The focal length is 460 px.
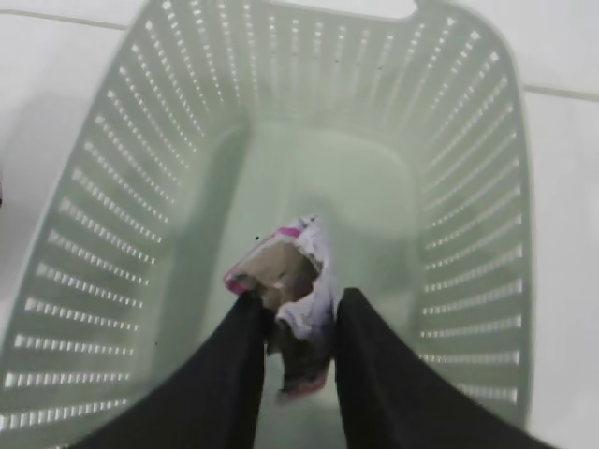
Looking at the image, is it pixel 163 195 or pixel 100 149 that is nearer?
pixel 100 149

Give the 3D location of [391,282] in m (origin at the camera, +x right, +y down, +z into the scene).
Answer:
(0.046, 0.038, 0.232)

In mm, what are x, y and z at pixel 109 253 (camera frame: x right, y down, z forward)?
(-78, 19, 188)

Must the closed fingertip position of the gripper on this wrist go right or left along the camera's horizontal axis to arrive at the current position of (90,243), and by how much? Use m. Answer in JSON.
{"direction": "left", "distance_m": 0.078}

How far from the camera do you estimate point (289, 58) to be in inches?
8.81

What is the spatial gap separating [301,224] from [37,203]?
0.191m

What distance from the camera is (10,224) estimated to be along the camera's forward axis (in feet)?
0.804

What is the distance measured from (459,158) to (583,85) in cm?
13.5

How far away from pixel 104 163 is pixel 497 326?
15.5 centimetres

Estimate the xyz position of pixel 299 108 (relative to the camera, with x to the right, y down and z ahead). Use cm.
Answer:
(-0.1, -5.4, 25.5)

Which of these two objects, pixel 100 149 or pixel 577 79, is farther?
pixel 577 79

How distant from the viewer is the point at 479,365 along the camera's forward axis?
6.49 inches

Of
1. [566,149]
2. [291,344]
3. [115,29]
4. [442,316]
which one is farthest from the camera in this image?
[115,29]

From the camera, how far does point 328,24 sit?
0.203 metres

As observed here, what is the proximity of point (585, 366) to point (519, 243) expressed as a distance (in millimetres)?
115

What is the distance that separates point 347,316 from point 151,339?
0.486ft

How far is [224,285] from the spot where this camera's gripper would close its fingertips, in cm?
11.7

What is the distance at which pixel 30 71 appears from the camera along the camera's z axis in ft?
0.916

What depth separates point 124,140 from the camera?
18.7 cm

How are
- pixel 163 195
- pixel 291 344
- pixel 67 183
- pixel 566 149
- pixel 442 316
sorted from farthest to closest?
pixel 566 149
pixel 163 195
pixel 442 316
pixel 67 183
pixel 291 344

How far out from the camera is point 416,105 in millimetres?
227

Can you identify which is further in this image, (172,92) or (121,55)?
(172,92)

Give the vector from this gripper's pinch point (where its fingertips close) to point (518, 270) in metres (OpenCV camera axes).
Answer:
(0.073, -0.004, 0.031)

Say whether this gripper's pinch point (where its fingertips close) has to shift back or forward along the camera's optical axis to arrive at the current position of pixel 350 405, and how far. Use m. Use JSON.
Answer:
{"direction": "back", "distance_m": 0.020}

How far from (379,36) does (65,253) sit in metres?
0.153

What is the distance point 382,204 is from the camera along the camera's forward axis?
0.817 feet

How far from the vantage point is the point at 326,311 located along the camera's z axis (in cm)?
10.6
